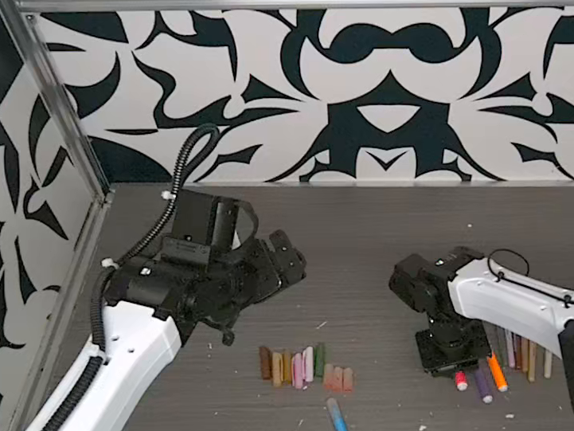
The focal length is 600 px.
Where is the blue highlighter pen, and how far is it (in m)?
(336, 415), 0.906 m
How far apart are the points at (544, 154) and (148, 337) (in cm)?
94.5
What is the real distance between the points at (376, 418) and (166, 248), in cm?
46.0
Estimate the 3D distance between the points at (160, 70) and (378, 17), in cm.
39.7
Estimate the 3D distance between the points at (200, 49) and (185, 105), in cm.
12.9
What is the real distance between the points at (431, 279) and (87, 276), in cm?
70.4
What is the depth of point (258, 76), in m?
1.091
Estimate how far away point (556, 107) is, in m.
1.151
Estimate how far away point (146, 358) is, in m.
0.504
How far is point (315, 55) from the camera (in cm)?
105.3
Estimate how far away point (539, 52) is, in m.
1.056
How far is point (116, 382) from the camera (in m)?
0.473
